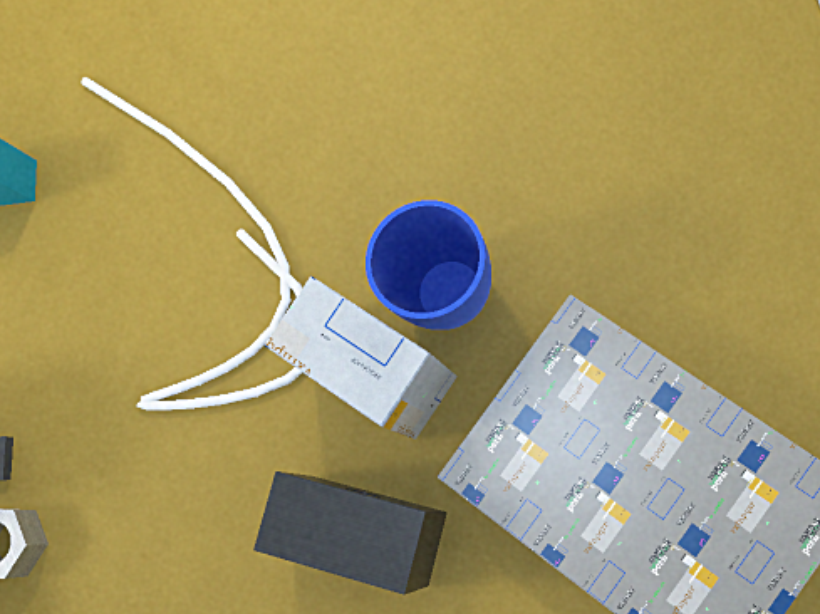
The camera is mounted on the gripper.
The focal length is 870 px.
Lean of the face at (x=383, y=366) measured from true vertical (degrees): 90 degrees
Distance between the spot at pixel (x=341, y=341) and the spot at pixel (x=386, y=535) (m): 0.10 meters
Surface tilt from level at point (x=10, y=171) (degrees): 90 degrees
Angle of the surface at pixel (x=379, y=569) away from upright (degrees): 90 degrees
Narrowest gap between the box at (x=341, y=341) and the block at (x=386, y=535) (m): 0.03 meters
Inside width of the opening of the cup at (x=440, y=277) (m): 0.06 meters
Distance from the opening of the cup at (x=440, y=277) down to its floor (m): 0.07 meters
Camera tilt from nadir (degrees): 19 degrees
